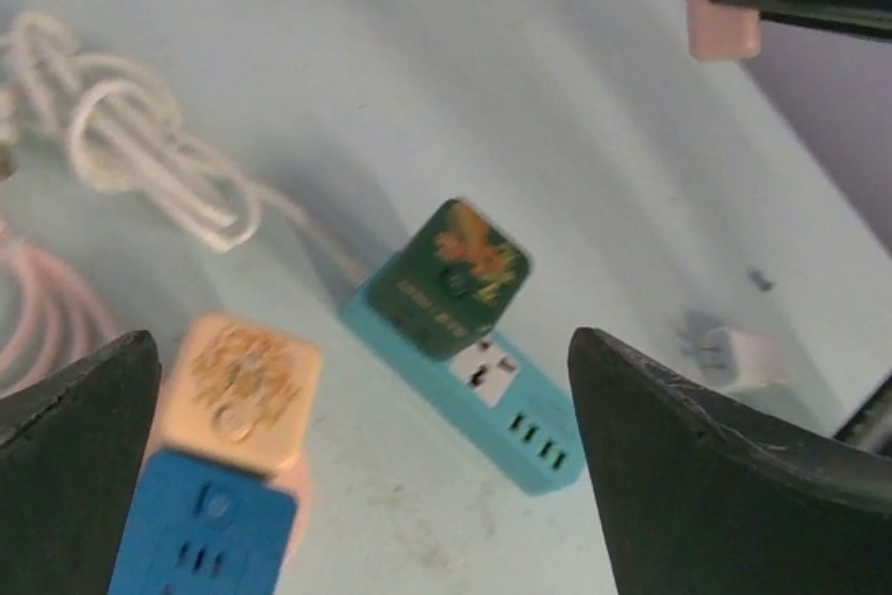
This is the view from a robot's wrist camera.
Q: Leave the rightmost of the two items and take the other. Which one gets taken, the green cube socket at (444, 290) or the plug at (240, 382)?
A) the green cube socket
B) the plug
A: B
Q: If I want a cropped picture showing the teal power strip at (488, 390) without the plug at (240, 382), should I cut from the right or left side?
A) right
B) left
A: B
